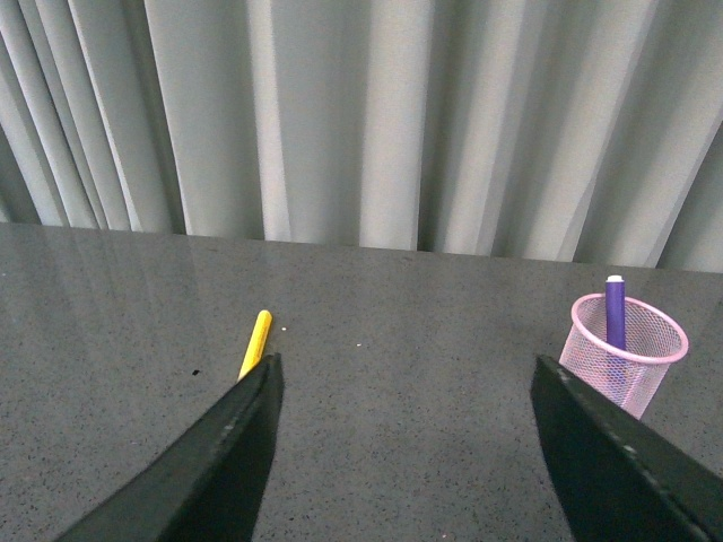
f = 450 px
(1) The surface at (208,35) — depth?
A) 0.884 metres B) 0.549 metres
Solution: B
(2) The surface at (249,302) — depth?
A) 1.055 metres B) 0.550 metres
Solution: B
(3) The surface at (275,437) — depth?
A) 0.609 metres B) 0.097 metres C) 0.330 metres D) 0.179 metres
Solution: B
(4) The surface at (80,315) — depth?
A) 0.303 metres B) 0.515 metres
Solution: B
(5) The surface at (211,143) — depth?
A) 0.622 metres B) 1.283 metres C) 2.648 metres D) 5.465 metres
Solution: A
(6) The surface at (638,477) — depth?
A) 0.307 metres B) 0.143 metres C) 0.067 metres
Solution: C
